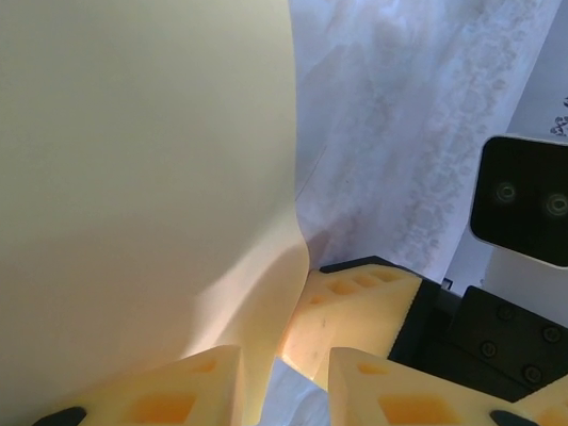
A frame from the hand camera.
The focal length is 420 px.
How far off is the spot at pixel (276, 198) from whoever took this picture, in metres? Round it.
0.11
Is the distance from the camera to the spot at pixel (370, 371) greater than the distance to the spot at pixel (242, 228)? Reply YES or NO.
NO
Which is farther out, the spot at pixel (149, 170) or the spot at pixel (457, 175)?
spot at pixel (457, 175)
